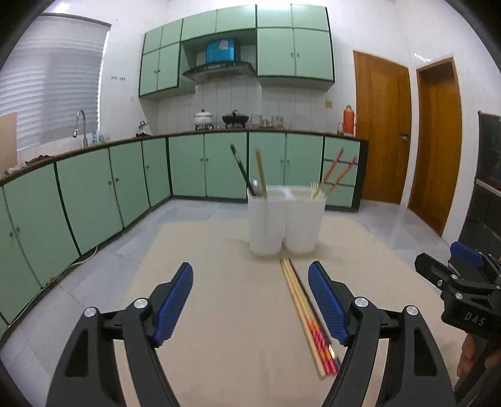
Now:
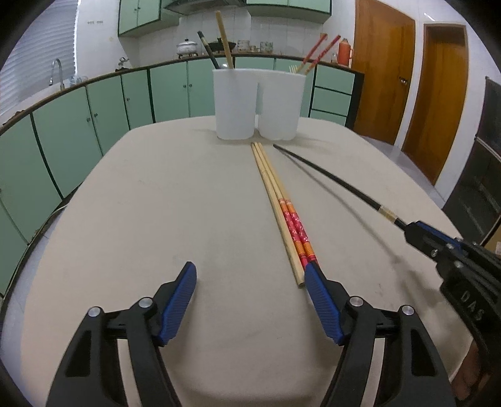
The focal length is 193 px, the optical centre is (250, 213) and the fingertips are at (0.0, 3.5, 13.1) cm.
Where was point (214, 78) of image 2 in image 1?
[250, 203]
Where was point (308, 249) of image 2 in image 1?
[328, 355]
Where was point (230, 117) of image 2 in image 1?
[263, 239]
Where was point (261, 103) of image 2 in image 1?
[289, 226]
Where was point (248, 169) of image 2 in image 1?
[282, 291]
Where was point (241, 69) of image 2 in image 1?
[272, 199]
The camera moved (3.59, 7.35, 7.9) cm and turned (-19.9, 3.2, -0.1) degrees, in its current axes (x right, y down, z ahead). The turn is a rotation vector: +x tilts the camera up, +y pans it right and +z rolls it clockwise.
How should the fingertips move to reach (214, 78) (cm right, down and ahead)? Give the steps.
Same point in image 1: (250, 203)
Lens distortion: too large to triangulate
Depth ≈ 23.4 cm
Right of the camera ≈ -5.4 cm
Down from the camera ≈ -20.3 cm
Offset = (right, down, depth) - fingertips = (-5.4, -20.3, 23.4) - (0.0, 3.5, 13.1) = (-5.4, -23.8, 10.3) cm
Between the fingers? no
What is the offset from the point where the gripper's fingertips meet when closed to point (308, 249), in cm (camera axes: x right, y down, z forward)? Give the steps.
Same point in image 1: (328, 355)
Lens distortion: too large to triangulate
Depth ≈ 14.3 cm
Right of the camera ≈ 4.5 cm
Down from the camera ≈ 2.8 cm
Offset = (right, down, depth) - fingertips = (4.5, 2.8, 14.3) - (0.0, 3.5, 13.1) = (4.5, -0.7, 1.2) cm
Between the fingers? maybe
